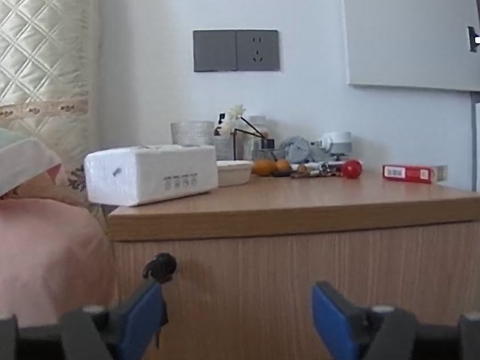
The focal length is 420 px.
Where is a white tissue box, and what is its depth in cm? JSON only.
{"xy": [127, 176], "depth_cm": 42.4}
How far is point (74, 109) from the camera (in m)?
0.681
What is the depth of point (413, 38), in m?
0.838
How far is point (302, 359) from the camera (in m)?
0.422
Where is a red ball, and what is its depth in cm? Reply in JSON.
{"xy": [352, 168], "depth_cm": 64.2}
